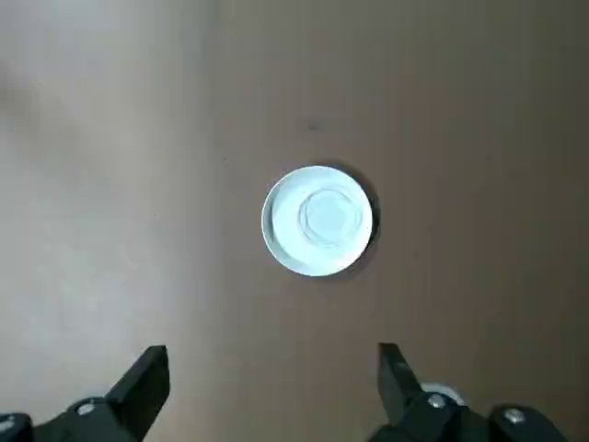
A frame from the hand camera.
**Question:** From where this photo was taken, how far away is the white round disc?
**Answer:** 23.9 in

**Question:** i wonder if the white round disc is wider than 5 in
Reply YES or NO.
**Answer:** YES

